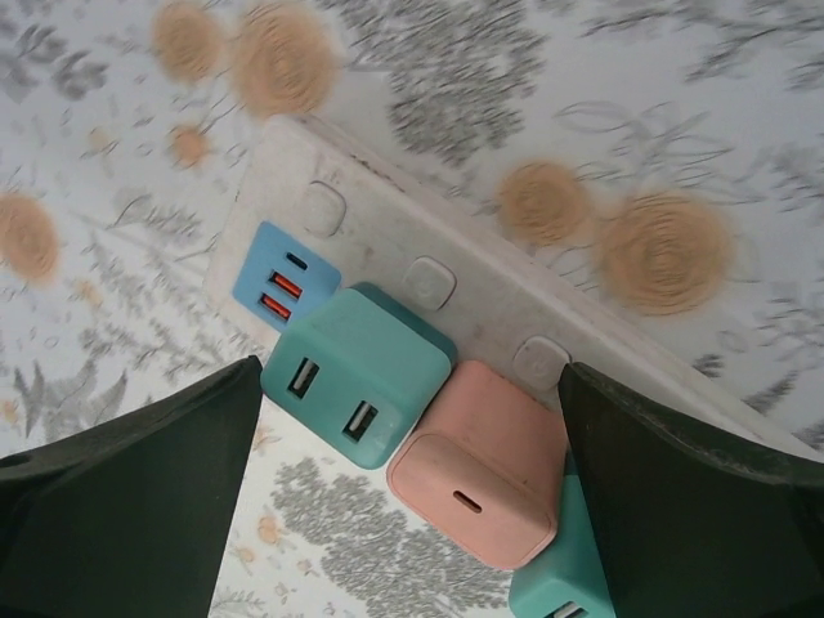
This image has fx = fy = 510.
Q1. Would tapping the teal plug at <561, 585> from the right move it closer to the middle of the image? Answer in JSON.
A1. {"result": "yes"}

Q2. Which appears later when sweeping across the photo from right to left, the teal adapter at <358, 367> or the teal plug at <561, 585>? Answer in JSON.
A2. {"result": "the teal adapter"}

